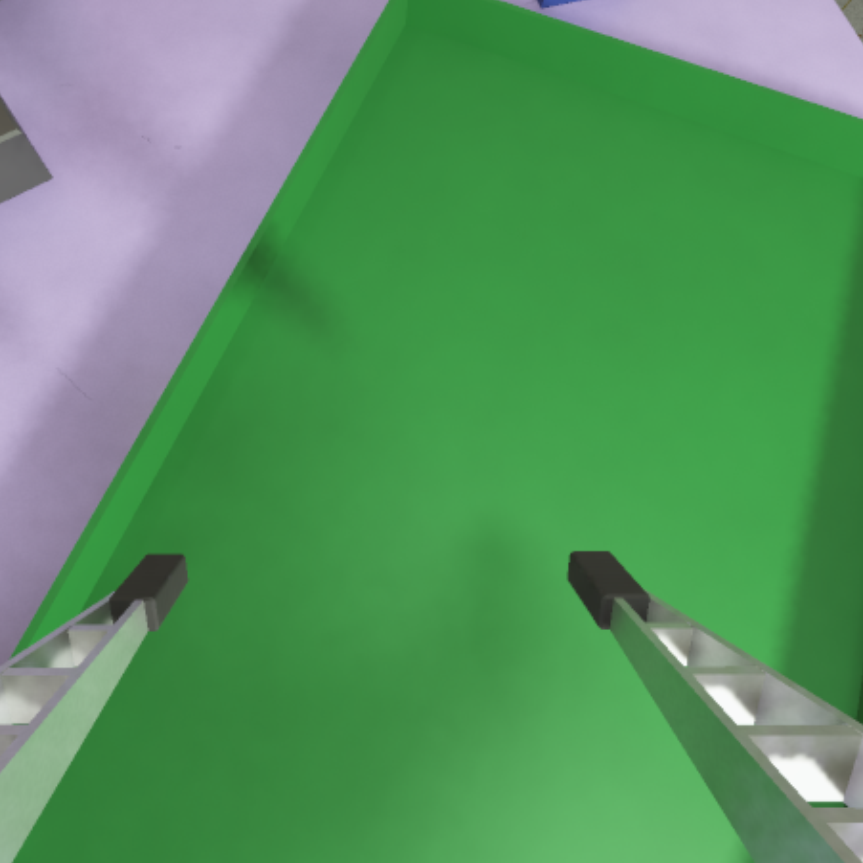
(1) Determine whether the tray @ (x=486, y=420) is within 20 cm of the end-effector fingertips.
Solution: yes
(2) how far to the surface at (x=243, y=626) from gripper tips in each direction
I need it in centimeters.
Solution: Estimate: 3.6 cm to the left, 3.4 cm down and 2.8 cm forward.
